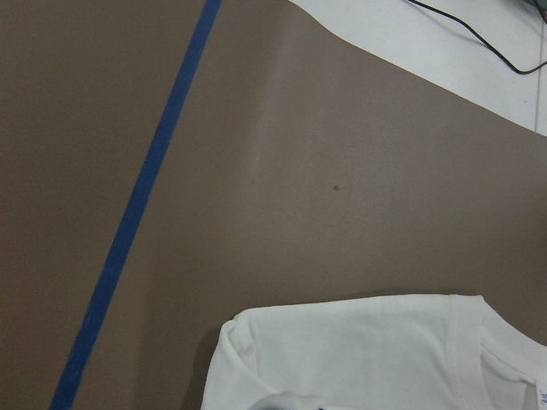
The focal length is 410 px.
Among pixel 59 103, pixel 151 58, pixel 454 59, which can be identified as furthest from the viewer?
pixel 454 59

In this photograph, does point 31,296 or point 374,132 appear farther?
point 374,132

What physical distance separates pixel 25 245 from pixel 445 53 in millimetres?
483

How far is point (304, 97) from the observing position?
29.9 cm

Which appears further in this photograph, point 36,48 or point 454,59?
point 454,59

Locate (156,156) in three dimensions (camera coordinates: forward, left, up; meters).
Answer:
(0.255, 0.072, 0.030)

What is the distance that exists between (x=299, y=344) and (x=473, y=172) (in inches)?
7.82

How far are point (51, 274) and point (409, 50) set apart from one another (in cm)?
43.7

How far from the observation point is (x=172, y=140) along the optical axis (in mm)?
260

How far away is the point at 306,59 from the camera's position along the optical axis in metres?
0.306

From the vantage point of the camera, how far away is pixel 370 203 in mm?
297

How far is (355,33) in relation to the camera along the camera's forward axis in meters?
0.462

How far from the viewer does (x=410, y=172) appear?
31.4cm

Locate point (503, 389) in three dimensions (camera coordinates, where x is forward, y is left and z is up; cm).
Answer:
(29.6, -16.6, -13.3)

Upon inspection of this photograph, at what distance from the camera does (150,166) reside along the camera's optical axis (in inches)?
9.92

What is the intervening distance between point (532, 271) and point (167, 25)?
33.1 cm

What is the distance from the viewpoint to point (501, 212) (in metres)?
0.334

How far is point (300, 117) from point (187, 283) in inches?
5.44

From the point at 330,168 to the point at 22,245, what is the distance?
194 millimetres

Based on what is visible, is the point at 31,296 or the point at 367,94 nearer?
the point at 31,296

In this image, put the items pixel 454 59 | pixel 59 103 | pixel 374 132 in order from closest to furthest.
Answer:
1. pixel 59 103
2. pixel 374 132
3. pixel 454 59

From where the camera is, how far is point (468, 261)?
1.026 ft

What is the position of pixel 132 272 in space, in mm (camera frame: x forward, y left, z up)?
(235, 80, -39)
